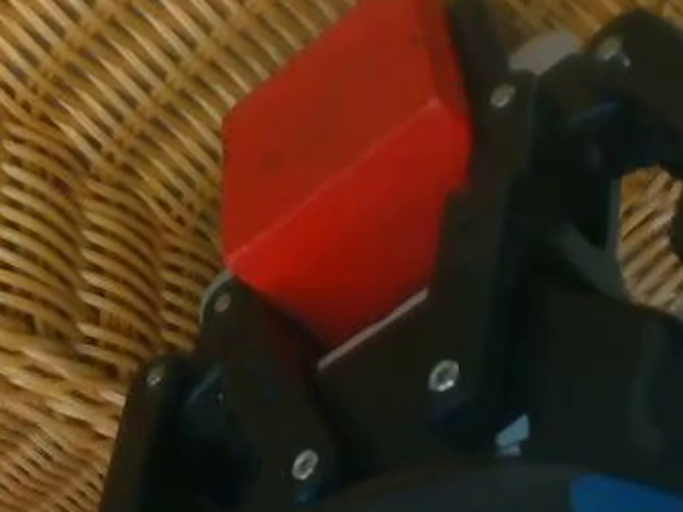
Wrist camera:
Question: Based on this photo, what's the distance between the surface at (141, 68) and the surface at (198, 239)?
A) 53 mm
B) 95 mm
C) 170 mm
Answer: A

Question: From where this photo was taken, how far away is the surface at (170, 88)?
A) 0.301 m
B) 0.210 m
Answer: A

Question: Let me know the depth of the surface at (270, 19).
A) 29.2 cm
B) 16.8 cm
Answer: A

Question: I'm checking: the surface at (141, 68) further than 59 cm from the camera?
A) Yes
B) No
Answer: B

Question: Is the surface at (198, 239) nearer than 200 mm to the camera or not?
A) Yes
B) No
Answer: B

